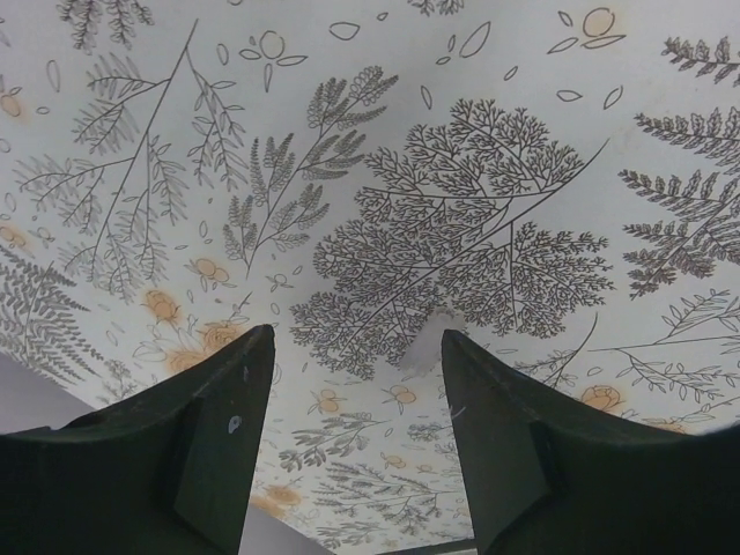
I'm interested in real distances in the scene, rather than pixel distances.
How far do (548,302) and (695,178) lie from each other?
65mm

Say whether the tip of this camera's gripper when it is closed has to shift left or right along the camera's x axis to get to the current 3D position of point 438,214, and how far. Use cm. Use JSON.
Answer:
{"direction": "right", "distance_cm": 3.0}

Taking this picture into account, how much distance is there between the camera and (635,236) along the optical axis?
0.511 ft

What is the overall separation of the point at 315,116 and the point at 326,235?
0.048 meters

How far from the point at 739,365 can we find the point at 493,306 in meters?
0.101

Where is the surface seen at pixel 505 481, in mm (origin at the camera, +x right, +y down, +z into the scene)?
(27, 37, 83)

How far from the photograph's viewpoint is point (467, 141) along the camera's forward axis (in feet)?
0.485

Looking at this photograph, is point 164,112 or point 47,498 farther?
point 164,112

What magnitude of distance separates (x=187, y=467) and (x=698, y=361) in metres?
0.199

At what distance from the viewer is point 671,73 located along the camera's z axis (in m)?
0.124

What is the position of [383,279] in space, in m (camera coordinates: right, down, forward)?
(0.009, -0.001, 0.192)

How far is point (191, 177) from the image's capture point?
0.180 m

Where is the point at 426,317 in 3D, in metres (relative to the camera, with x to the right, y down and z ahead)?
(0.029, 0.016, 0.200)

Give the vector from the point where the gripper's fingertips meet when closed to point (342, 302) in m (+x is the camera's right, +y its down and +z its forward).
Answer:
(-0.007, -0.009, 0.057)

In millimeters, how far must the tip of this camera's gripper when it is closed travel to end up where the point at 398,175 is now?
59

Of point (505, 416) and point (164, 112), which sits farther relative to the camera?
point (164, 112)

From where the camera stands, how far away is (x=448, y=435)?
0.832 ft

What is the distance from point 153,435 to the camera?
0.212 feet

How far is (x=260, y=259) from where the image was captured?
20.0cm

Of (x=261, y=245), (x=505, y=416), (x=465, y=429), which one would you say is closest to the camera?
(x=505, y=416)

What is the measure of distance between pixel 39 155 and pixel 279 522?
34.8cm

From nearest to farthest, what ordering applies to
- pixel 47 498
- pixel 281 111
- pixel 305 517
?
pixel 47 498 → pixel 281 111 → pixel 305 517

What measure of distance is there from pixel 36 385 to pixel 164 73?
29.6cm

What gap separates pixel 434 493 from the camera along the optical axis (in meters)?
0.299

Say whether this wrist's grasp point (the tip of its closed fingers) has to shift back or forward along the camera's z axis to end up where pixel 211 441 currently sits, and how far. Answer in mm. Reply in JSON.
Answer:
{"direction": "back", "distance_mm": 62}

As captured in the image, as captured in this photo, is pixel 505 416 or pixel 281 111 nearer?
pixel 505 416

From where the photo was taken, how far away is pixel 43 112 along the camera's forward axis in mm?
176
